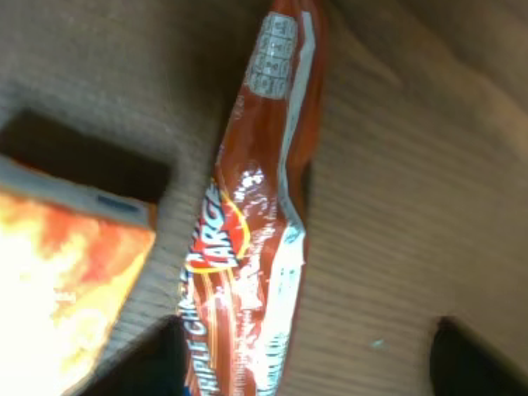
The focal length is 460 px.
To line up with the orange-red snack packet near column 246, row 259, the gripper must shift left.
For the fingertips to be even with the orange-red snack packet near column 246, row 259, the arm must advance 3 cm.
